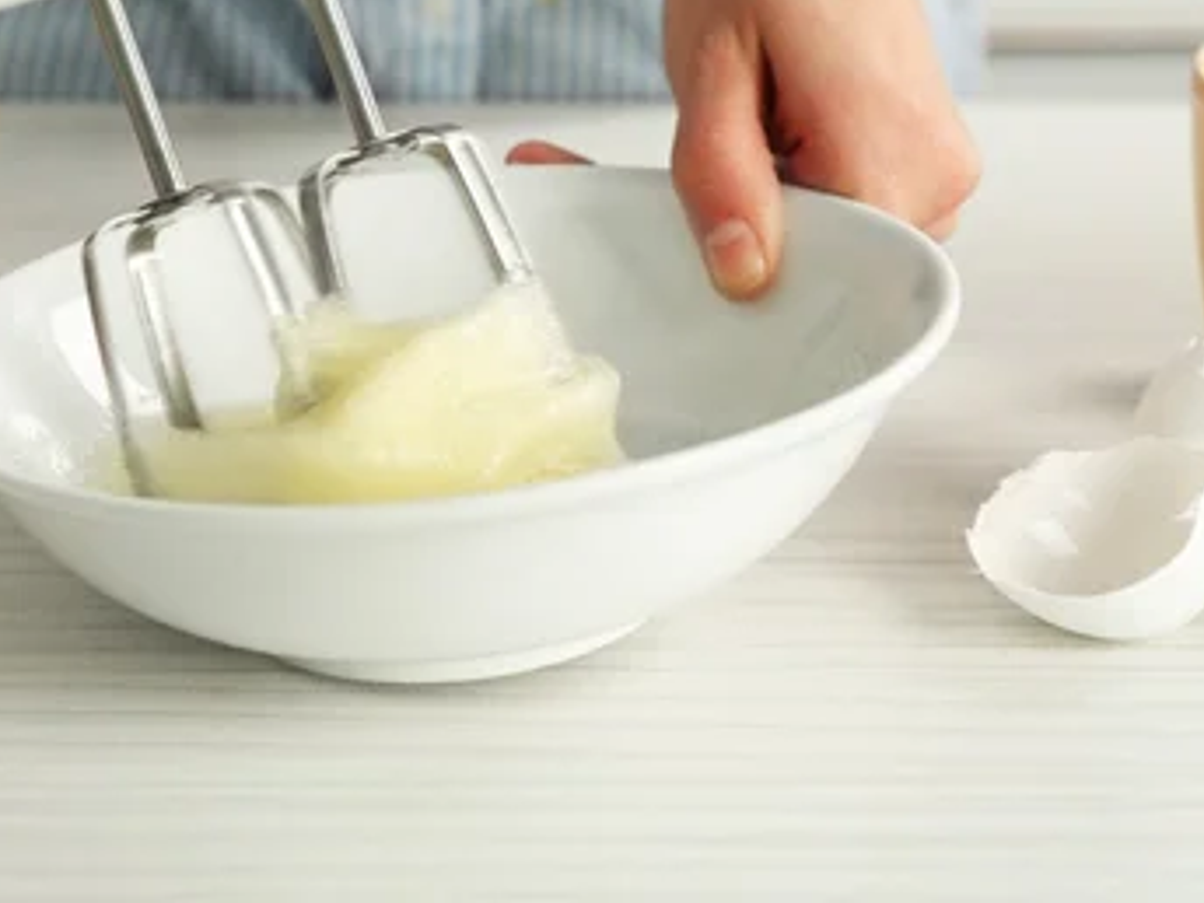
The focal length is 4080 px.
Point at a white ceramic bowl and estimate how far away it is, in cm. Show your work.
Position in the image: (509, 547)
Edges: (15, 516), (939, 348)
Apparent size = √((939 − 15)² + (516 − 348)²) = 939 px
Physical size ≈ 17.9 cm
Distance from the camera = focal length × physical size ÷ apparent size = 4080 × 17.9 ÷ 939 = 77.8 cm
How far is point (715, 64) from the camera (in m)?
0.936
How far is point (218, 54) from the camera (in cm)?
126.7
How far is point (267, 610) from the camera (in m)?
0.767
